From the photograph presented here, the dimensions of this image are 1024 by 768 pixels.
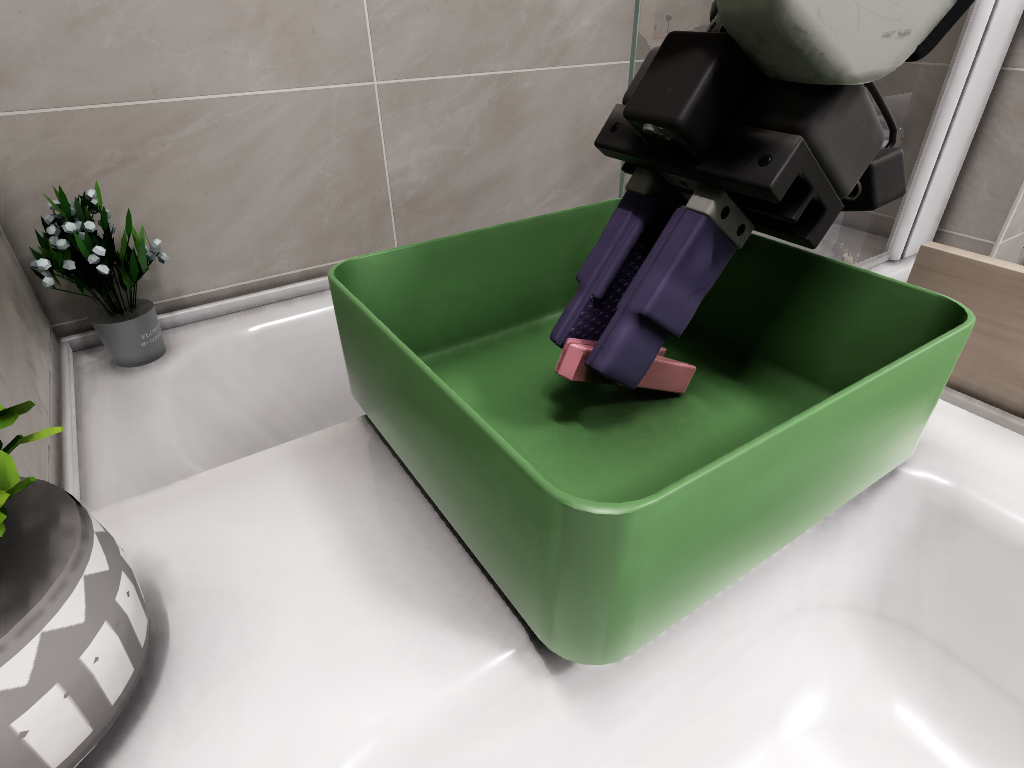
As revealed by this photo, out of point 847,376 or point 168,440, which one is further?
point 168,440

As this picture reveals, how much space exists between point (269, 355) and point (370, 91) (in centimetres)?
49.5

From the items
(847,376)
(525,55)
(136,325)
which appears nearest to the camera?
(847,376)

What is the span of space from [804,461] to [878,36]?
0.129m

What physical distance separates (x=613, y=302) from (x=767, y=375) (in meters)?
0.107

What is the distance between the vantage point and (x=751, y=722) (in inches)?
9.76

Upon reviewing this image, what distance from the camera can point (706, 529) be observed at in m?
0.165

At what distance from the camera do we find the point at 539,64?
3.807 feet

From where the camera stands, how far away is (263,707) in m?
0.170

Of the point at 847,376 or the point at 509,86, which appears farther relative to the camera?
the point at 509,86

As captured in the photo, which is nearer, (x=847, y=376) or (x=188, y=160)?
(x=847, y=376)

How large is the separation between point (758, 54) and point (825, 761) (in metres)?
0.278

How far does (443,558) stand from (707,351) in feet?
0.650

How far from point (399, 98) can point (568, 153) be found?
415 millimetres

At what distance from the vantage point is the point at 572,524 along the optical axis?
14.4 centimetres

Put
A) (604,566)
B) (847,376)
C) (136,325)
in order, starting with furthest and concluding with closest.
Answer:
(136,325) > (847,376) > (604,566)

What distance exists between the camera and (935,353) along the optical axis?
8.08 inches

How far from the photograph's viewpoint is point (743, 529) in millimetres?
180

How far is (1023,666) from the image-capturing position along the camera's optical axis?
0.768ft

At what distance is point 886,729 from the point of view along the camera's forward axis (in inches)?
9.94

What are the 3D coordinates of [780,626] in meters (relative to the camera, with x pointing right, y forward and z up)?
(0.124, 0.269, -0.112)

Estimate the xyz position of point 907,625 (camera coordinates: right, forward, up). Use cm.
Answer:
(18.1, 26.6, -11.0)

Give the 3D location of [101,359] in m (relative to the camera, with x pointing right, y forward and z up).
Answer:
(-0.641, 0.908, 0.038)
